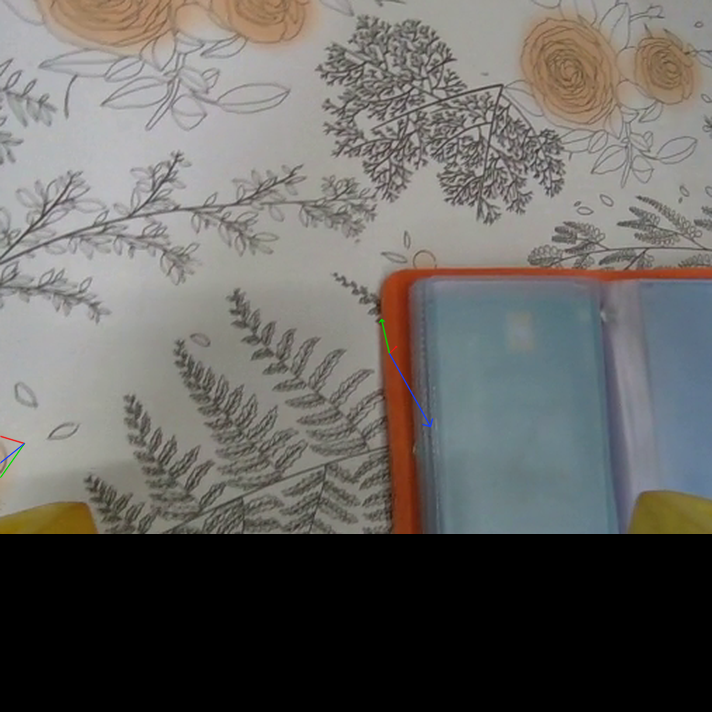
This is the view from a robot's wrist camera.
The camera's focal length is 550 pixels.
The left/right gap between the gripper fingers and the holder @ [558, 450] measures 56 mm right.
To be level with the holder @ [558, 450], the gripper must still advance 54 mm.
